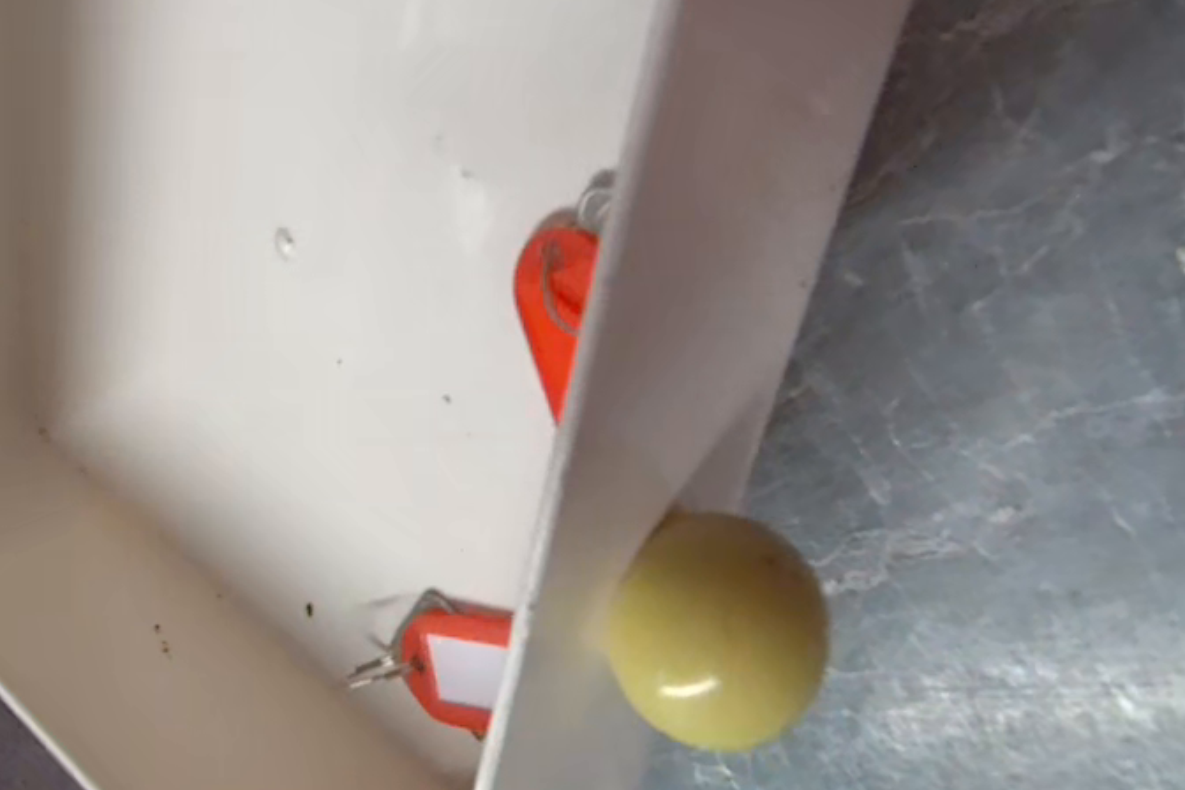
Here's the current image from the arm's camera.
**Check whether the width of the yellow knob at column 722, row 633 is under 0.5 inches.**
No

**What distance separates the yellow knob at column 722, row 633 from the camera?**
5.8 inches

